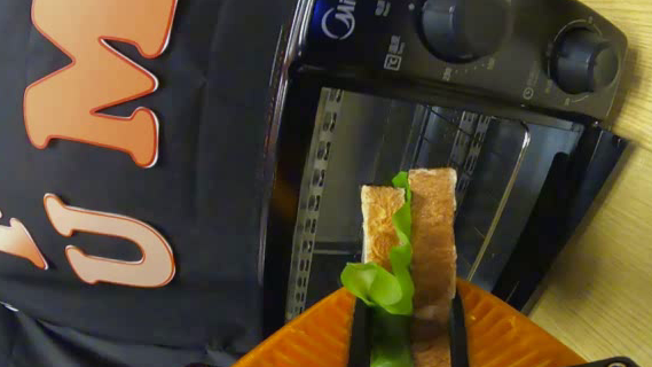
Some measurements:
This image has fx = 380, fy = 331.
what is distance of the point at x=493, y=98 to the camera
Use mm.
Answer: Roughly 139 mm from the viewpoint.
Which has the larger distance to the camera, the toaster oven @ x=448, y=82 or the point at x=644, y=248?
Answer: The point at x=644, y=248.
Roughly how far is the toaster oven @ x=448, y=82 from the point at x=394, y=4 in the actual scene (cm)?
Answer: I get 4 cm.
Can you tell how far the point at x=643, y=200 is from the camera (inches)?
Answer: Its depth is about 6 in.
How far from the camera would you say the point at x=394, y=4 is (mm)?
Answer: Close to 113 mm.
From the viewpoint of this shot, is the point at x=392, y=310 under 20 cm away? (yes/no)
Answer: yes
